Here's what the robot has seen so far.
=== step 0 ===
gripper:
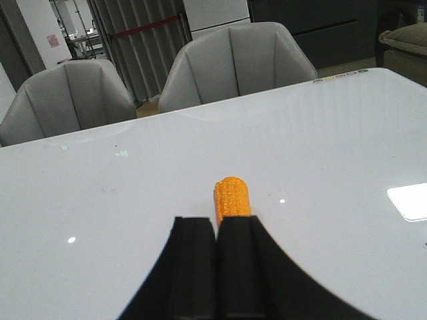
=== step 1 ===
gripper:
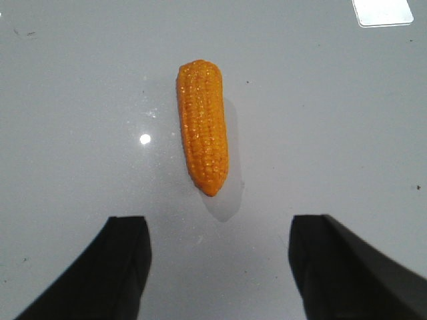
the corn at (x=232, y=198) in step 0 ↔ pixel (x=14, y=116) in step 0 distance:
105.7 centimeters
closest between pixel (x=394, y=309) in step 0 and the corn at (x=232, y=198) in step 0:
pixel (x=394, y=309) in step 0
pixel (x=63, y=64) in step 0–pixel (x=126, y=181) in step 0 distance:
83.6 centimeters
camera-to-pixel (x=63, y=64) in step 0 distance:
122.3 centimeters
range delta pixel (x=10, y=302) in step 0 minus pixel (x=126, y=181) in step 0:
-21.3 centimeters
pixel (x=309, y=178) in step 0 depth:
46.4 centimeters
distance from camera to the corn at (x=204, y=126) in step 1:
28.2 centimeters
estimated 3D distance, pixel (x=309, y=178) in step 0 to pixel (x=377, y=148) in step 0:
12.2 centimeters
